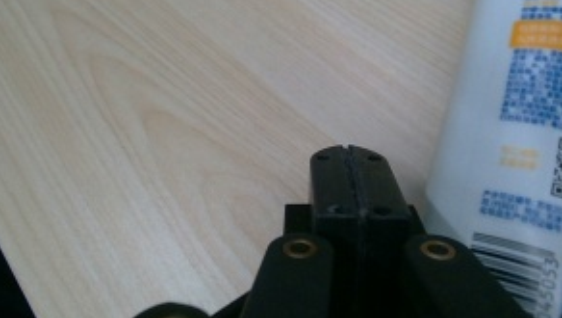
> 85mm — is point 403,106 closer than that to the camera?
No.
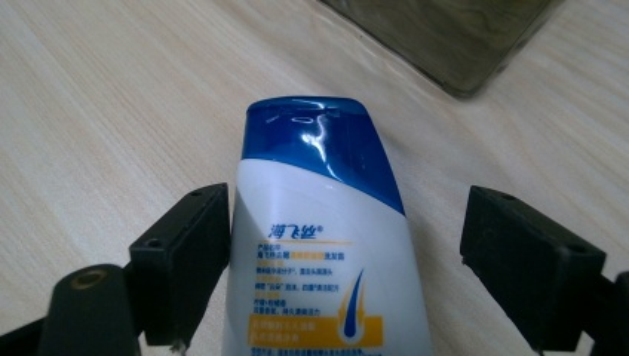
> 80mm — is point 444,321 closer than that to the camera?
No.
